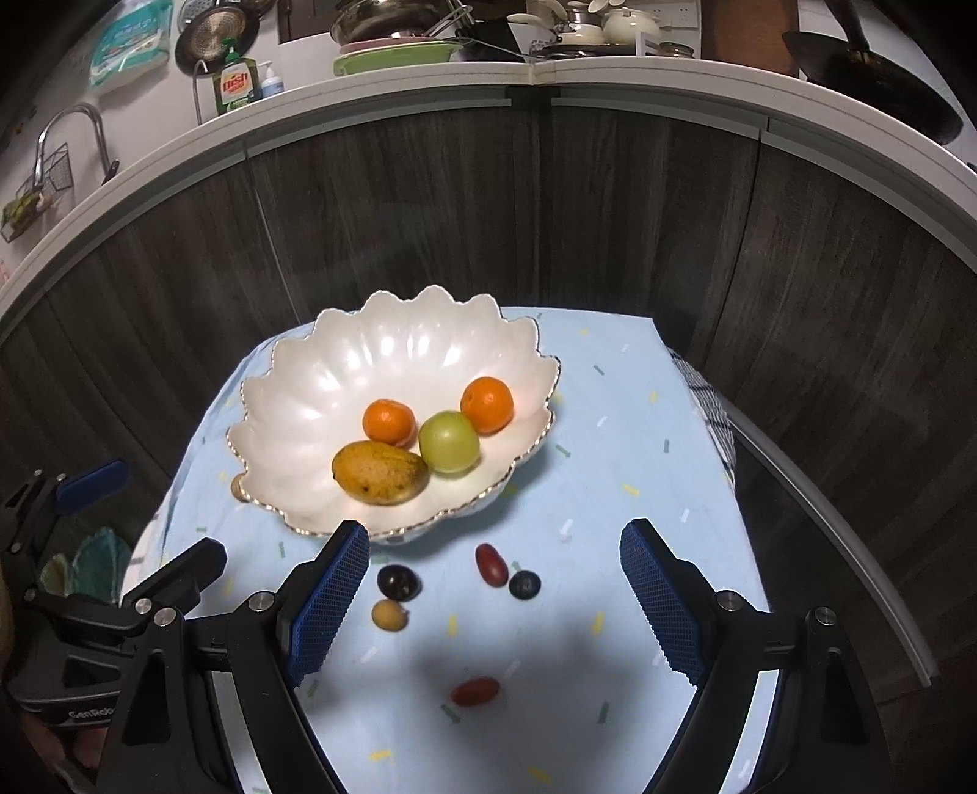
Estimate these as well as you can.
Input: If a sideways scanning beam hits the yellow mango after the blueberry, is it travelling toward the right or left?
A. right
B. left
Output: B
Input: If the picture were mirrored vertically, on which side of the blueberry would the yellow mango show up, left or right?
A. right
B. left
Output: B
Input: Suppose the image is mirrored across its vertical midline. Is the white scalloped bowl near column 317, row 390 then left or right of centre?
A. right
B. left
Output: A
